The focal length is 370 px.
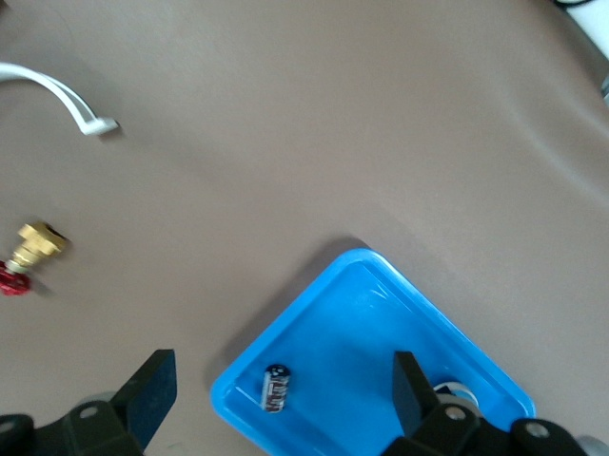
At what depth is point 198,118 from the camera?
1.272 ft

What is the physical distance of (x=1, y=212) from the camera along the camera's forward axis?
394mm

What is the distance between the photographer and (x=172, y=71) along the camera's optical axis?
1.238ft

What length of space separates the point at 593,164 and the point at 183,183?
0.467 meters

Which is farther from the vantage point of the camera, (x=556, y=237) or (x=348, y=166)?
(x=556, y=237)

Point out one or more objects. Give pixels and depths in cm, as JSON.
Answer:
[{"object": "brass valve", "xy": [28, 256], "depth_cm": 37.8}, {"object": "capacitor", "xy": [274, 388], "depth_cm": 41.9}]

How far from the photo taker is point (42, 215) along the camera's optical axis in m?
0.397

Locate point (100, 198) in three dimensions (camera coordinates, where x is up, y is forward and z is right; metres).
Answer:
(0.037, 0.397, -0.224)

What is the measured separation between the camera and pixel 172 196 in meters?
0.401

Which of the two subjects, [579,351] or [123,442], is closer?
[123,442]

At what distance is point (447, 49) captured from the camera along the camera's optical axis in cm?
39.0

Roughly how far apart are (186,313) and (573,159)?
0.482 m

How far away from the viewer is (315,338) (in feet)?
1.445

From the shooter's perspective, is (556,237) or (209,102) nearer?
(209,102)

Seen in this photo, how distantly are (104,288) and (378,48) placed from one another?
40.0 cm

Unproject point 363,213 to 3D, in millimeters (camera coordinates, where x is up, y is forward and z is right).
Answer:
(21, 418, 64)

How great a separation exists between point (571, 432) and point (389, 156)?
0.450 meters

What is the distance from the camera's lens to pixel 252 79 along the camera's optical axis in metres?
0.384
